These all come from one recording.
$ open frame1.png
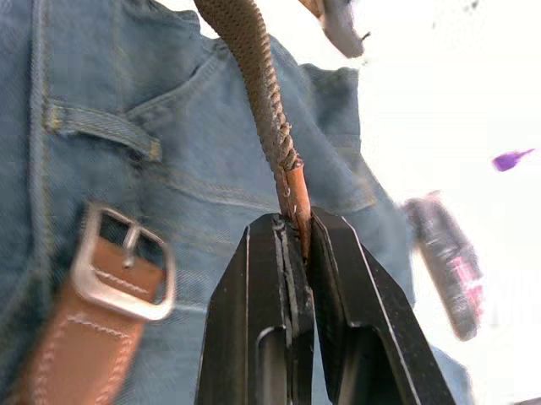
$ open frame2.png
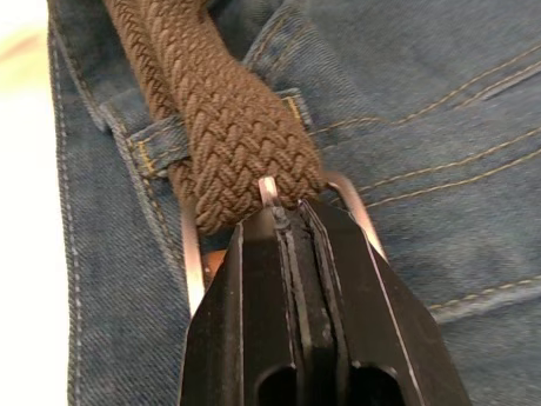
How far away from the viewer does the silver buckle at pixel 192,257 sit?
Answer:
9.5cm from the camera.
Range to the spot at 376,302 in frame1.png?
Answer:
Maybe 6.1cm.
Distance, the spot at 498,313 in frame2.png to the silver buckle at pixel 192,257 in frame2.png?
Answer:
Just about 7.2cm.
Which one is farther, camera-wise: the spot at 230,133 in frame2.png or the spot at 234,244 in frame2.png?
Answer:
The spot at 230,133 in frame2.png lies farther out.
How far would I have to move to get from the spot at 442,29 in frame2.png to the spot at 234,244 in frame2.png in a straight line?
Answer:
That's roughly 15.7cm.
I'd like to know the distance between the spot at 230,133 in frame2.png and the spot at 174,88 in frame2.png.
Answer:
approx 2.3cm
